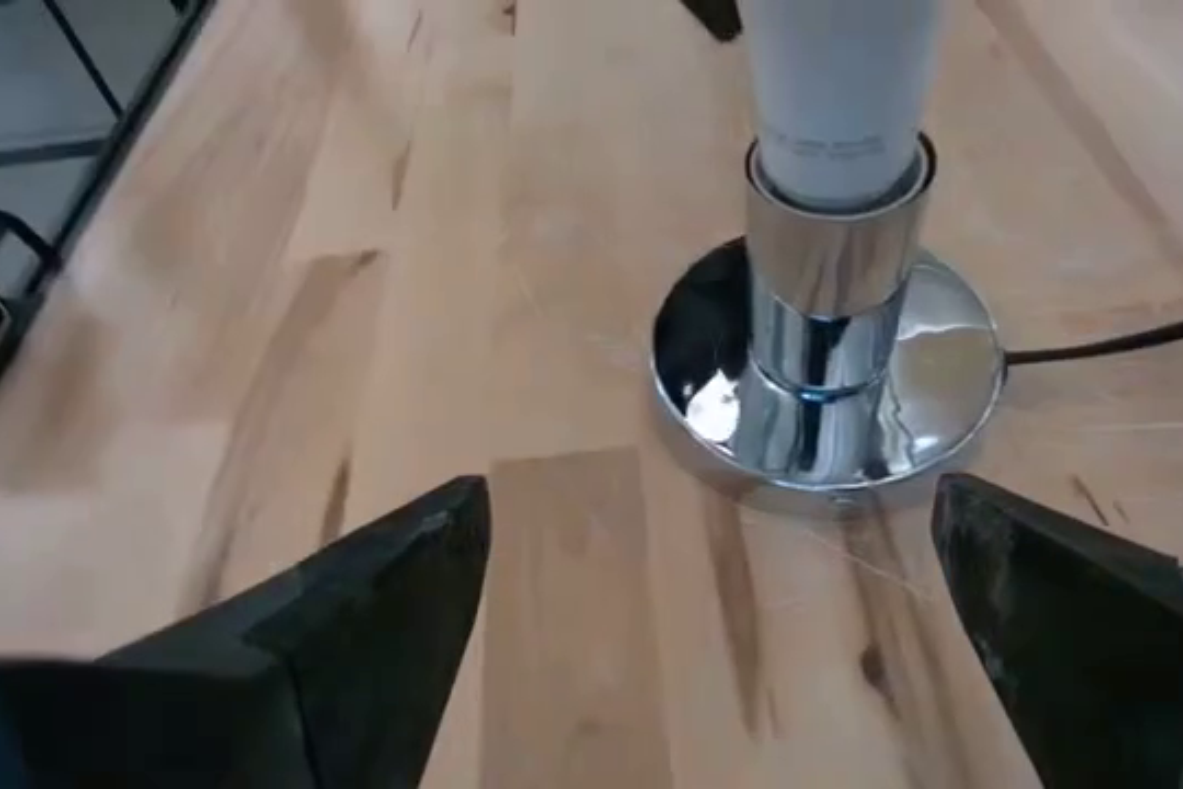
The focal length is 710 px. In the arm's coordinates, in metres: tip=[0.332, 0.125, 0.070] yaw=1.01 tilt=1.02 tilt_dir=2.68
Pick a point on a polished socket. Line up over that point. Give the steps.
Polished socket: at (831, 349)
Where the gripper would land: (742, 662)
Gap right in the image ~ 0.031 m
Gap up in the image ~ 0.070 m
Image right, in the arm's axes = (cos(yaw), sin(yaw)) = (cos(1.01), sin(1.01)) = (0.532, 0.847)
Image up, in the arm's axes = (-sin(yaw), cos(yaw)) = (-0.847, 0.532)
Move = gap right * image right + gap up * image up = 0.031 * (0.532, 0.847) + 0.070 * (-0.847, 0.532) = (-0.043, 0.063) m
Goal = tip + move = (0.332, 0.125) + (-0.043, 0.063) = (0.289, 0.188) m
Distance to move = sqrt((-0.043)**2 + 0.063**2) = 0.076 m
Already lined up (within 0.02 m)? 0.076 >= 0.02, so no
